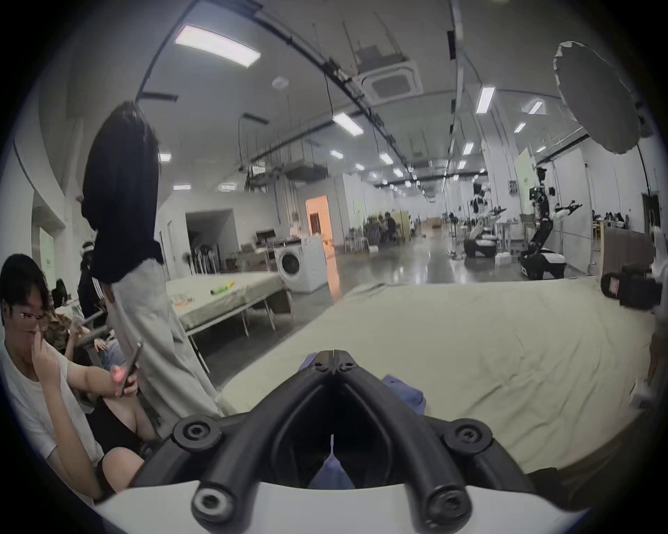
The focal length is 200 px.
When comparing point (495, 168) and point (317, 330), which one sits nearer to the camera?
point (317, 330)

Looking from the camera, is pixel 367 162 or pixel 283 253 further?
pixel 367 162

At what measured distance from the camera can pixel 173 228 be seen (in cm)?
471.0

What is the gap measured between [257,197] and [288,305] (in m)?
6.707

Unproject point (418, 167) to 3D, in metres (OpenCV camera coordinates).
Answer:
(3.701, -4.421, 7.491)

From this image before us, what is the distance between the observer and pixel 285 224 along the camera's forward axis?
7.664 m

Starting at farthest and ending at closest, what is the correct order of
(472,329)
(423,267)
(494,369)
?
(423,267) > (472,329) > (494,369)

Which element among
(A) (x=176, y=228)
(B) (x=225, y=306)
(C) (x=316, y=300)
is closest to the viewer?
(B) (x=225, y=306)

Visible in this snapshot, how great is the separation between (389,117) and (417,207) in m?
3.772

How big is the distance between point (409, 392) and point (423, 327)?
0.380 meters

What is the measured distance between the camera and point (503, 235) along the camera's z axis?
3.185 meters

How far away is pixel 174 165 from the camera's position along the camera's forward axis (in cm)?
564.4

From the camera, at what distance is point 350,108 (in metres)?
5.026

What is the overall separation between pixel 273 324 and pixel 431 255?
398.5 cm

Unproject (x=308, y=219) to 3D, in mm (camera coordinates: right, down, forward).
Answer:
(-994, -1934, 7628)

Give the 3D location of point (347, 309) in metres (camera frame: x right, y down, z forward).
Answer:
(0.072, 0.217, 1.015)

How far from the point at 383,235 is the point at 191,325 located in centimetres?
677.8

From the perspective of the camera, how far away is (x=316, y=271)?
9.972 feet

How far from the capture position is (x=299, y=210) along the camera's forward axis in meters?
7.601

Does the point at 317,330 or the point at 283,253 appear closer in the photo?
the point at 317,330

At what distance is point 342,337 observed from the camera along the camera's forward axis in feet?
2.445

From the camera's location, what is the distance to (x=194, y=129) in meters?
4.270

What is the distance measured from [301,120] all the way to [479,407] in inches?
313.72
